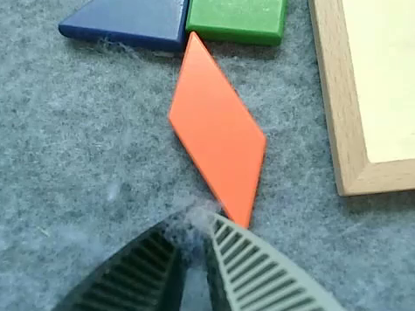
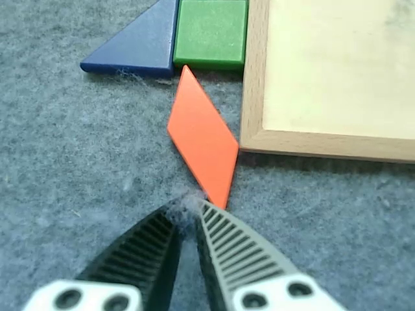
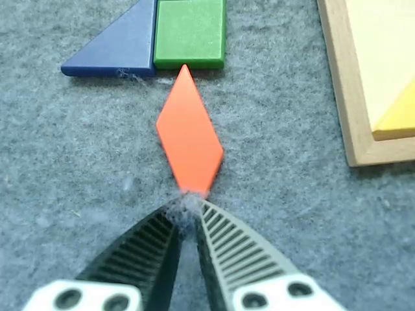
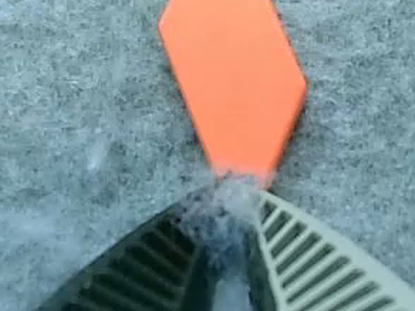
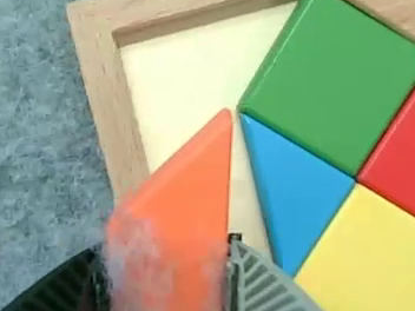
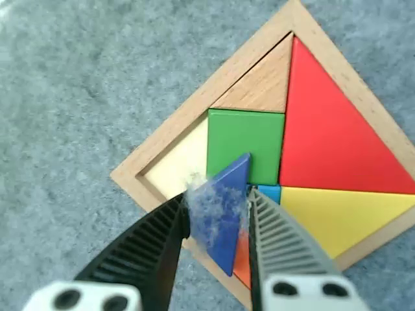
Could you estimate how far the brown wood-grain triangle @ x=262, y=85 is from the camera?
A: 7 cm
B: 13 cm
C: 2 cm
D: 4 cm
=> B
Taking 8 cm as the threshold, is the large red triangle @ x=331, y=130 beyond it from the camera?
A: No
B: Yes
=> B
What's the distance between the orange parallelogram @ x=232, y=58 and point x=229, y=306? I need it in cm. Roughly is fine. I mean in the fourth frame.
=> 5 cm
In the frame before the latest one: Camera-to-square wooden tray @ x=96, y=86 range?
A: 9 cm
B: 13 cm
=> B
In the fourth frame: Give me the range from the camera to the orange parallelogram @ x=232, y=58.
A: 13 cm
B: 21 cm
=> A
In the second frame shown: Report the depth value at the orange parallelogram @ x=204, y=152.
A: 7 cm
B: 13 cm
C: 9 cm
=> B
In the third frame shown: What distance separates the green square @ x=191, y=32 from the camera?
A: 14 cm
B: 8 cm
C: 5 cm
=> A
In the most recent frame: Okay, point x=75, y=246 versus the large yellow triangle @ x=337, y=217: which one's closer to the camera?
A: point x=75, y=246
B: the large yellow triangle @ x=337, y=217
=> B
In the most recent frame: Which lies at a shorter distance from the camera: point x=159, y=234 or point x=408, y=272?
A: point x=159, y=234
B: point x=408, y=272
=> A
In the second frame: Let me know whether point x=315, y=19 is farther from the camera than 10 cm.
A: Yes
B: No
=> A
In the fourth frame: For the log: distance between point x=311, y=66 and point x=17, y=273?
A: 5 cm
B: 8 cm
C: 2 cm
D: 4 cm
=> B
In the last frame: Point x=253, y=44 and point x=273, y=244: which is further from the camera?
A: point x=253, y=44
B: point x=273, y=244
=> A
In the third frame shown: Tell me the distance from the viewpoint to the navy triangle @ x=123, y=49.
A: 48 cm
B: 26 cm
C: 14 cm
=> C
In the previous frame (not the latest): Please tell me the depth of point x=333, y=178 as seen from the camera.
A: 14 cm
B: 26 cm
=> A
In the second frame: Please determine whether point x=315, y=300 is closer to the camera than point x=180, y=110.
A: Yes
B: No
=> A
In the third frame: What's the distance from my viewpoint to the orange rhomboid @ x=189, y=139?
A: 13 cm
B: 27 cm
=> A
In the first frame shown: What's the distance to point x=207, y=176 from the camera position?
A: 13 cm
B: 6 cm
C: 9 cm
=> A
